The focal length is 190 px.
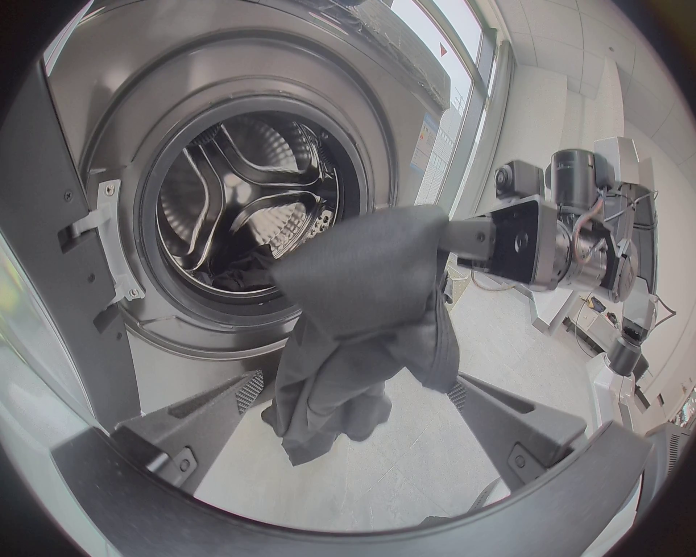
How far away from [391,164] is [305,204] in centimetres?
33.9

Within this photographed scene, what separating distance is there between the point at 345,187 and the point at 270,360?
0.362 meters

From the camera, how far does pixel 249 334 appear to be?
0.293 meters

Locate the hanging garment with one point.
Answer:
(363,291)

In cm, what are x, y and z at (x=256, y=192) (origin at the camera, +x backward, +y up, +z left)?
(-41.7, 21.7, 22.6)

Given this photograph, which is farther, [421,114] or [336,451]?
[336,451]

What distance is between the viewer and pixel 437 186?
5.240 feet

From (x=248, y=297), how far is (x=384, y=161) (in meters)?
0.331

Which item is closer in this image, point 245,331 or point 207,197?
point 245,331

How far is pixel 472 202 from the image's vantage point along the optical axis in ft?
5.677

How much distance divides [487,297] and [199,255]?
1.953m

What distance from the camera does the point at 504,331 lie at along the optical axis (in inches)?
40.39

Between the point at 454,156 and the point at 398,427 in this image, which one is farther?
the point at 454,156

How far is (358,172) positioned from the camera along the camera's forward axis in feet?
0.828

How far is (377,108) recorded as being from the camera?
20.6cm

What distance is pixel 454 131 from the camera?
52.77 inches

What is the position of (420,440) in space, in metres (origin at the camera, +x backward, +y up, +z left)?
(-0.419, -0.467, -0.210)

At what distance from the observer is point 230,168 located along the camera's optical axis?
34.6cm
